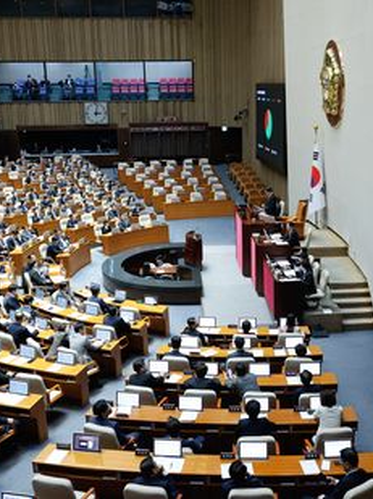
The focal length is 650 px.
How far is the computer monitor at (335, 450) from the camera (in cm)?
739.5
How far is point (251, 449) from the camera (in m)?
7.391
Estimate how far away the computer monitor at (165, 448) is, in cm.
745.7
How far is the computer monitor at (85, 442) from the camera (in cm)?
757.8
